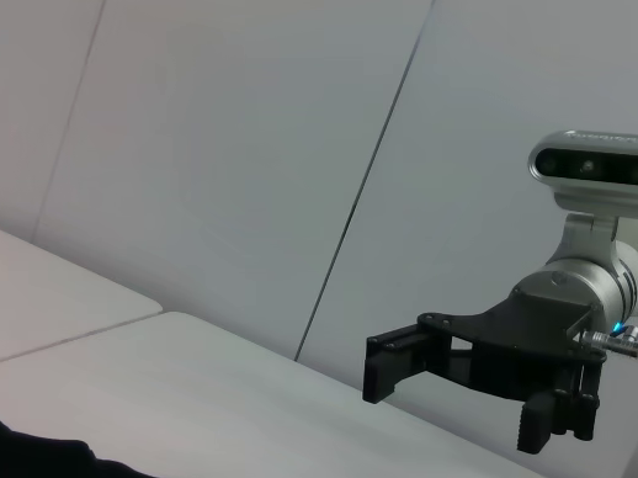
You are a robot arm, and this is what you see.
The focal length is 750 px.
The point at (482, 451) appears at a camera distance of 82.4 cm.
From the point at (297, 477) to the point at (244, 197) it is 40.3 cm.
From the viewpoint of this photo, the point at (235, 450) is 60.8 cm away.
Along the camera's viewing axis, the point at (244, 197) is 91.5 cm out.
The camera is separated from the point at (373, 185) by 87.4 cm.
